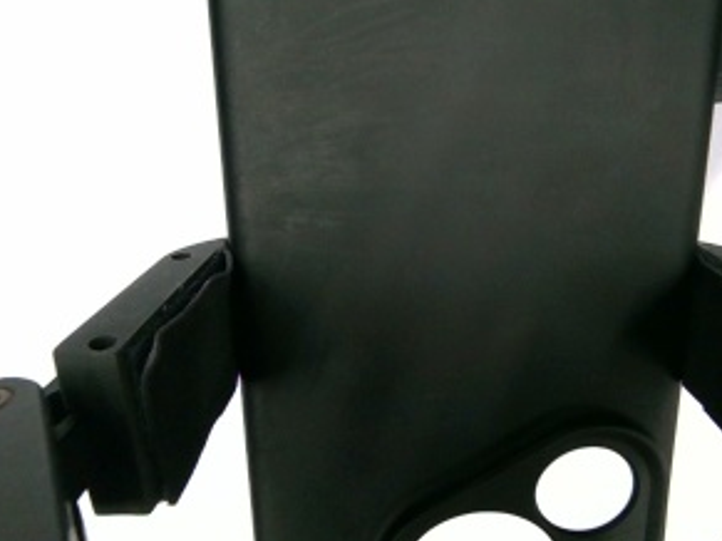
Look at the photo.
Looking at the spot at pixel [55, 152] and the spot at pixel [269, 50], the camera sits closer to the spot at pixel [269, 50].
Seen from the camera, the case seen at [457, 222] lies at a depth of 7.7 centimeters.
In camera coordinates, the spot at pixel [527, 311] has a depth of 7.9 centimeters.
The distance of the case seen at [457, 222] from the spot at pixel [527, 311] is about 1.7 centimeters.
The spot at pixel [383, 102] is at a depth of 7.4 centimeters.
